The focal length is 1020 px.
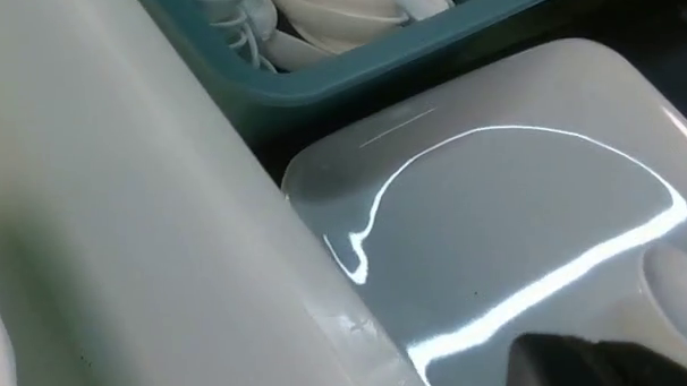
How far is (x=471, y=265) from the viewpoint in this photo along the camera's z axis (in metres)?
0.490

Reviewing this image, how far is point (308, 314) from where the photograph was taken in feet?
0.931

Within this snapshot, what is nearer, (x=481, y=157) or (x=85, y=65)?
(x=85, y=65)

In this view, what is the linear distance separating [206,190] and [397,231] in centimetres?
20.1

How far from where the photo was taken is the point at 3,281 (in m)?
0.413

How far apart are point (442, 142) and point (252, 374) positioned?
24.1cm

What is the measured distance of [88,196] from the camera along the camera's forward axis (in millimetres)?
355

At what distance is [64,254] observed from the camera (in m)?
0.387

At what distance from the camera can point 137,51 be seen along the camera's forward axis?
12.55 inches

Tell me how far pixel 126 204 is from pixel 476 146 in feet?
0.798

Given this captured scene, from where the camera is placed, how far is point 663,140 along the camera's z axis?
1.846ft

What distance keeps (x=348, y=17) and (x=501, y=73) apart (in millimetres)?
94

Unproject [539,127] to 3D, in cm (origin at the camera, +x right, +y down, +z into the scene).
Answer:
(10.0, -3.4, 54.8)

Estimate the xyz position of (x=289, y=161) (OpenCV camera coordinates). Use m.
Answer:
(-0.025, -0.015, 0.472)

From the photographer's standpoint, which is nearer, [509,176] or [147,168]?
[147,168]

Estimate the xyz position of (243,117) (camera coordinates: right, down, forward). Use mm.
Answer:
(-41, -31, 419)

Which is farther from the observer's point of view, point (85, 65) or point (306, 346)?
point (85, 65)

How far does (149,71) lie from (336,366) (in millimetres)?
109

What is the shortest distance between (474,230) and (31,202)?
213 mm

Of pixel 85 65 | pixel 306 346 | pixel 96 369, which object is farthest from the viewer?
pixel 96 369

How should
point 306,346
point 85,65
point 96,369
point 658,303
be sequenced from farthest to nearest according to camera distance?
1. point 658,303
2. point 96,369
3. point 85,65
4. point 306,346

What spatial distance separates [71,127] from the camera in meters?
0.349

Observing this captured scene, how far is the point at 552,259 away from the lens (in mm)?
506
